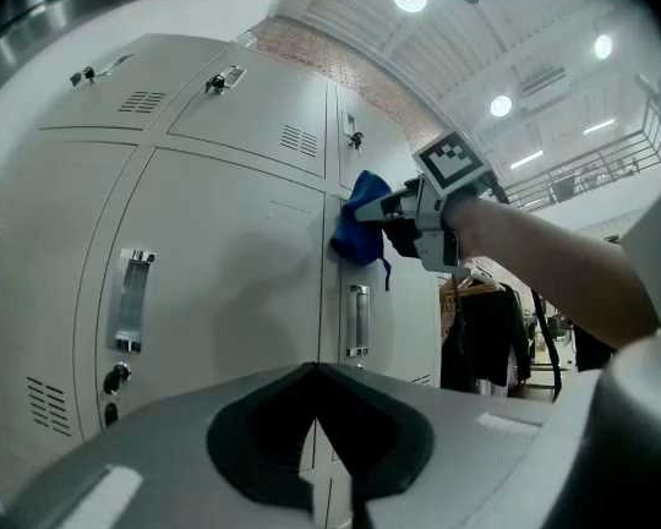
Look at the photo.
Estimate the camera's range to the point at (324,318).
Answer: About 24.0cm
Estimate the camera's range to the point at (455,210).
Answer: About 18.3cm
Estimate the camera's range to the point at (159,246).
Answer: About 15.6cm
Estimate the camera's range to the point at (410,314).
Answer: About 33.8cm
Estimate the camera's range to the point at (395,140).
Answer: About 52.7cm
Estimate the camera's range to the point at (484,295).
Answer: About 97.4cm
